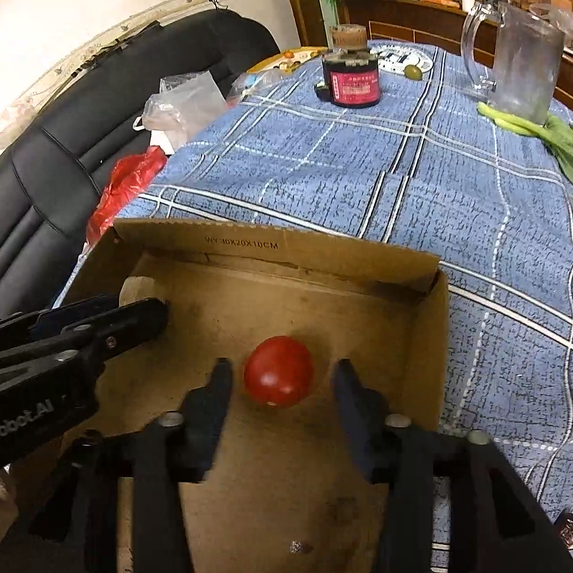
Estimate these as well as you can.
| width (the red tomato) | 3cm |
| further back: the tabletop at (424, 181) or the dark jar | The dark jar |
